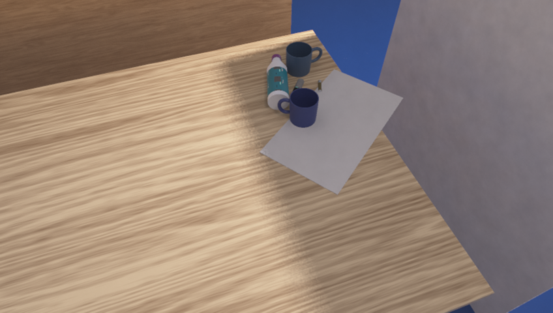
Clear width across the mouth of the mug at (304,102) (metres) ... 0.073
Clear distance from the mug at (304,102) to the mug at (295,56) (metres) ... 0.134
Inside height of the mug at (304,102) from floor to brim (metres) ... 0.074
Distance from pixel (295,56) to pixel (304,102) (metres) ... 0.213
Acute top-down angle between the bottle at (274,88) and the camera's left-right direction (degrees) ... 88
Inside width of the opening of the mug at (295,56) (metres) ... 0.075
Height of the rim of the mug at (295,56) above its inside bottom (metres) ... 0.072
